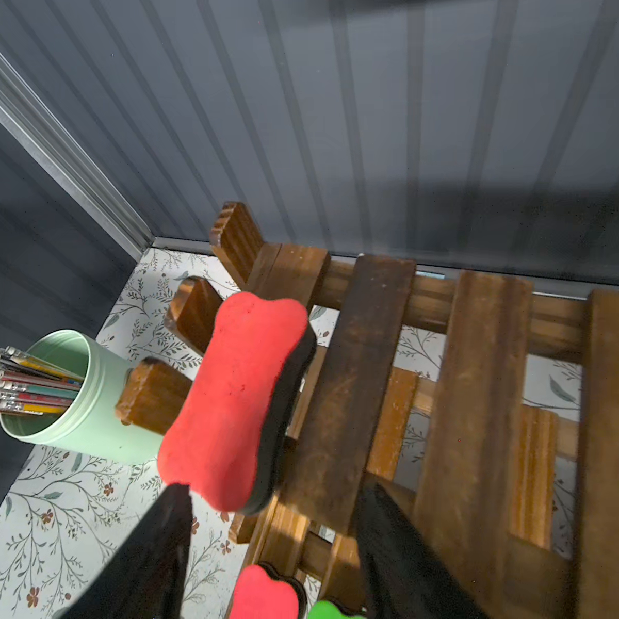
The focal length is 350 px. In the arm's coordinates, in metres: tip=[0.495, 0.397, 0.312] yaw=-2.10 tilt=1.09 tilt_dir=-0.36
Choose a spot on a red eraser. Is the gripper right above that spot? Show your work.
Red eraser: at (266, 594)
Where the gripper would land: (291, 507)
Offset right in the picture ≈ -0.049 m
Offset up in the picture ≈ -0.027 m
Picture right, in the arm's axes = (cos(yaw), sin(yaw)) = (cos(-2.10), sin(-2.10)) = (-0.505, -0.863)
Picture up, in the arm's axes = (-sin(yaw), cos(yaw)) = (0.863, -0.505)
Move = offset right × picture right + offset up × picture up = -0.049 × (-0.505, -0.863) + (-0.027) × (0.863, -0.505) = (0.001, 0.056) m
Target = tip + move = (0.495, 0.397) + (0.001, 0.056) = (0.496, 0.453) m
Length of the move = √(0.001² + 0.056²) = 0.056 m
Lined up (within 0.02 m)? 0.056 ≥ 0.02, so no
